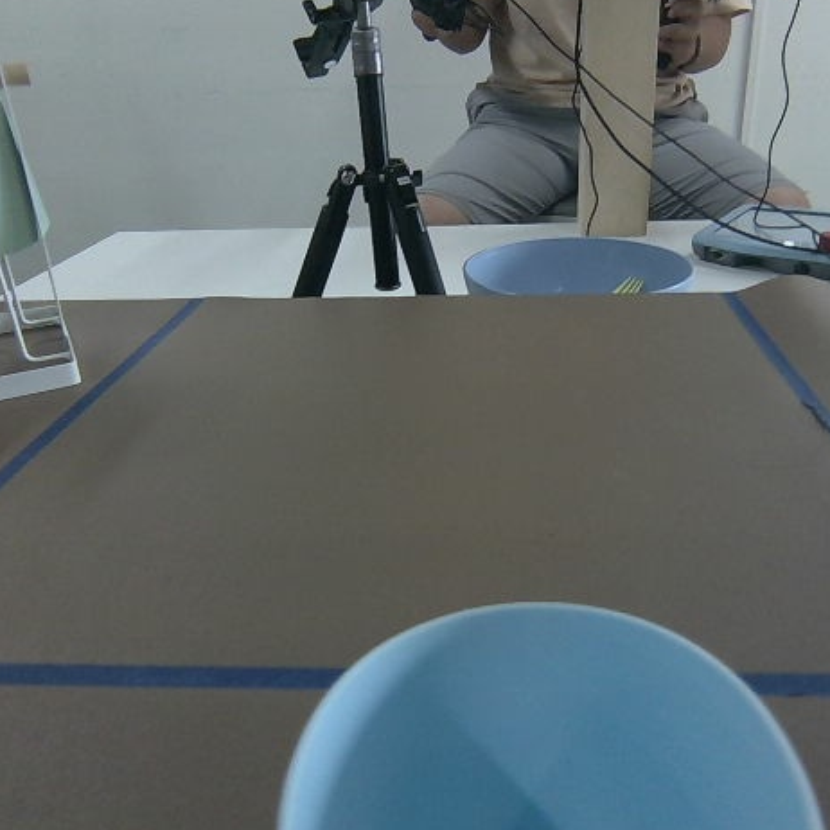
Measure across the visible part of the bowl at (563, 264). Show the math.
Actual size ≈ 19.7 cm
Edge pixels: (464, 265), (692, 265)
Size in pixels = 692 - 464 = 228 px
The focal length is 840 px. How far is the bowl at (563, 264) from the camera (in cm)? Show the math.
Depth = focal length · actual size / size in pixels = 840 · 19.7 / 228 = 72.6 cm
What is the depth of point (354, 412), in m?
0.45
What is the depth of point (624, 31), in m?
1.08
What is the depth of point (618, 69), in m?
1.10
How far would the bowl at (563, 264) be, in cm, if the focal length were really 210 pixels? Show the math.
Depth = focal length · actual size / size in pixels = 210 · 19.7 / 228 = 18.1 cm
